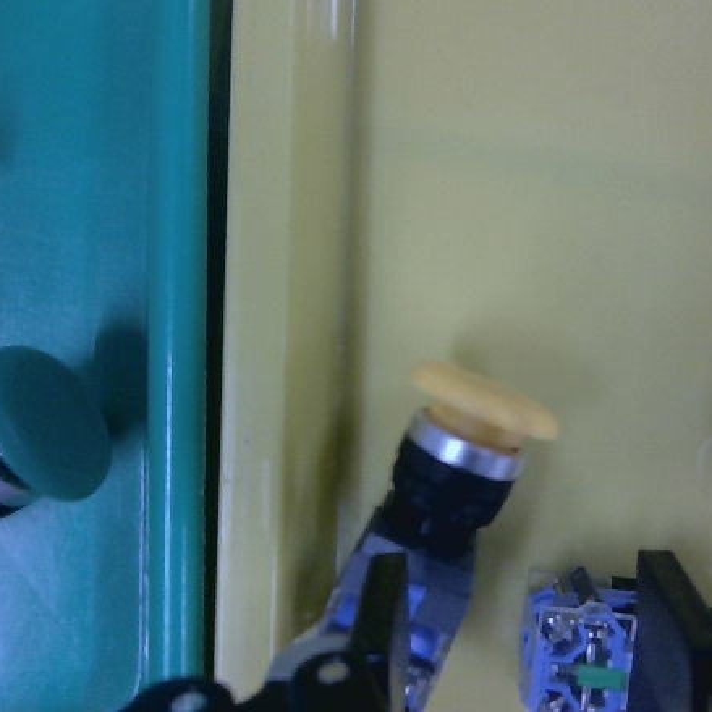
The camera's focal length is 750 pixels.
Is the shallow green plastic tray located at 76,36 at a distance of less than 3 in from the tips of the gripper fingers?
no
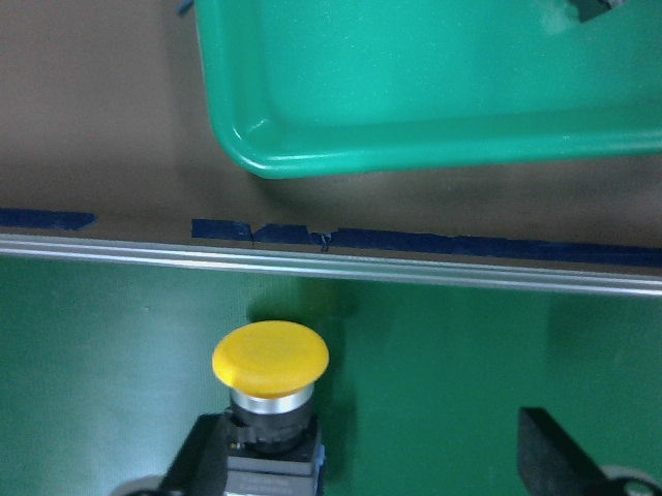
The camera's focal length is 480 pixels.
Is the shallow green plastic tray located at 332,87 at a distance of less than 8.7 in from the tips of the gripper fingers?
yes
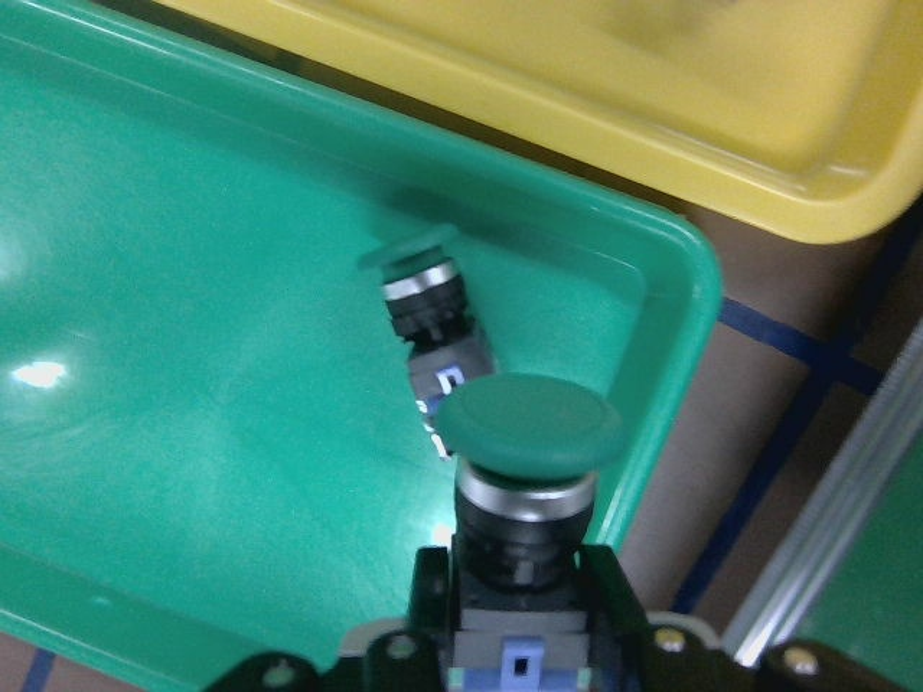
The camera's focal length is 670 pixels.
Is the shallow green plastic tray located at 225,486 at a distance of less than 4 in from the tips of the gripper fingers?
no
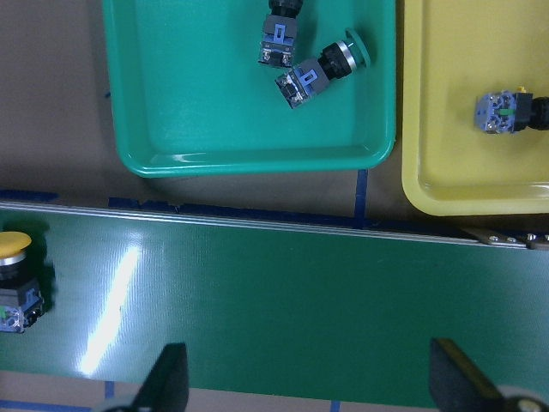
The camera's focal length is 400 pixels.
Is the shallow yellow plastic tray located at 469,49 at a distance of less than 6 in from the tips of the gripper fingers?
no
